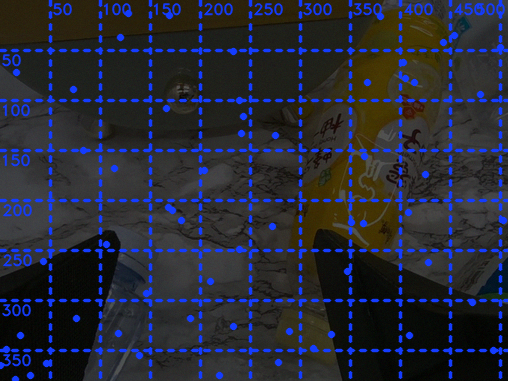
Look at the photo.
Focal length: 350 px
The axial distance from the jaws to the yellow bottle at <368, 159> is 4.4 cm.
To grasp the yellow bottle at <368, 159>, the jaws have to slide right.
